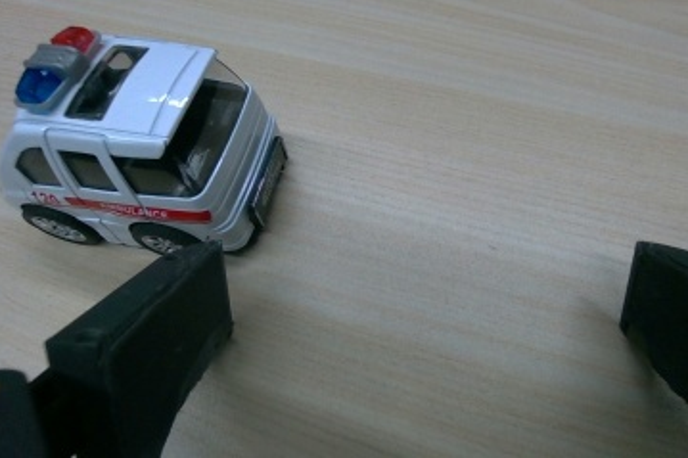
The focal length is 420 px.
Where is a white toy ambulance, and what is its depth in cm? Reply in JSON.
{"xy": [135, 142], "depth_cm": 7.6}
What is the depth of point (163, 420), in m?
0.06
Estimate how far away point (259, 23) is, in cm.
15.1
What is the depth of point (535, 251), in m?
0.11
